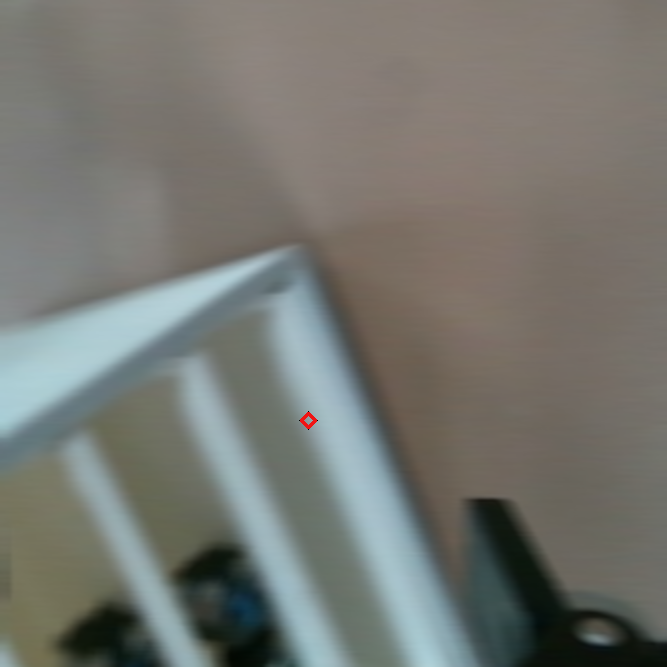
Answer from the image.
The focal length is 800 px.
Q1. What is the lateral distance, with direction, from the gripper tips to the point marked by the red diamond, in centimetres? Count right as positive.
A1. +2.4

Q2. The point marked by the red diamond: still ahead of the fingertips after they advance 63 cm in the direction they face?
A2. No.

